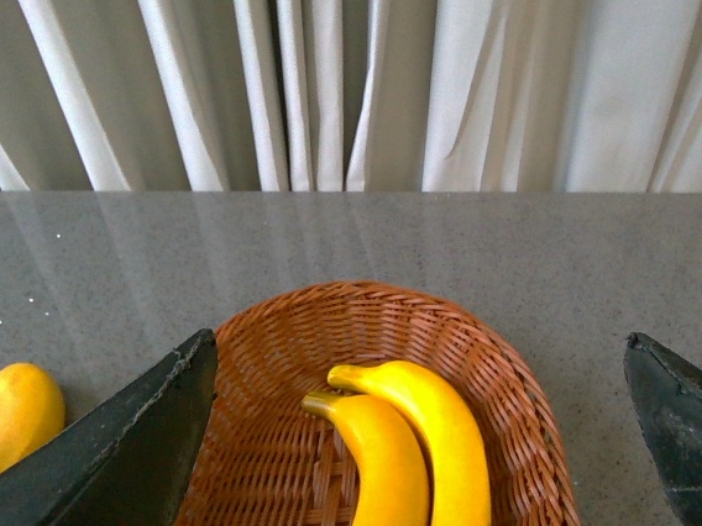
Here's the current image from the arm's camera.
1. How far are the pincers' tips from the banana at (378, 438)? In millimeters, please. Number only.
209
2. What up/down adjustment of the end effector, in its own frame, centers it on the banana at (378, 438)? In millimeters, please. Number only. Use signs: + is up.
-176
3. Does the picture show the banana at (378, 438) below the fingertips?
yes
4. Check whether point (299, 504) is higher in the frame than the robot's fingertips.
no
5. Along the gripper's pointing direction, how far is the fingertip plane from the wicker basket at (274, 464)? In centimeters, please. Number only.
12.1
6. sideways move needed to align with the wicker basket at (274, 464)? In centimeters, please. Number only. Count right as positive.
-7.6
